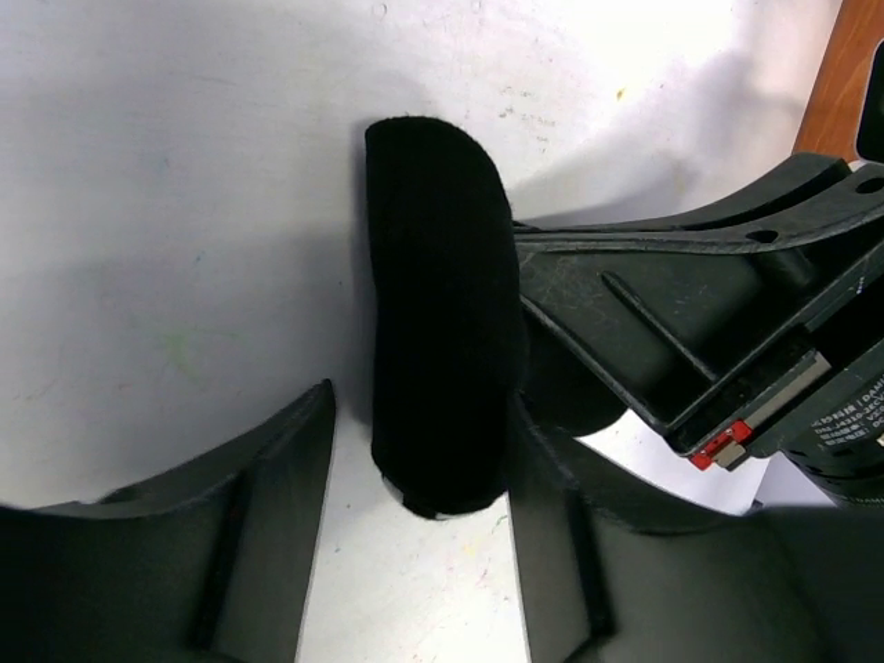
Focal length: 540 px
The black fabric ankle sock at [452, 339] lies ahead of the gripper tips, along the gripper axis, by 0.2 in.
The horizontal offset in the image from the tool tip to the black fabric ankle sock at [452, 339] is 0.4 in right.
